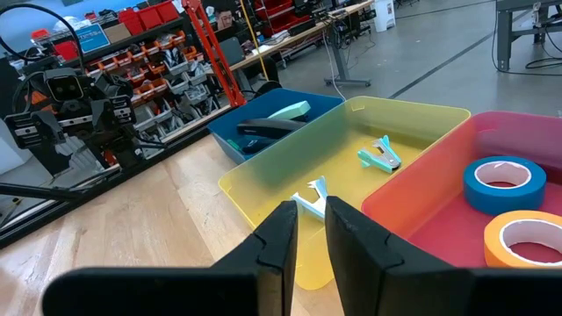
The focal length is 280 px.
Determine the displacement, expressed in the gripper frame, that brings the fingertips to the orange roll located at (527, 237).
180 millimetres to the right, 77 millimetres down and 87 millimetres forward
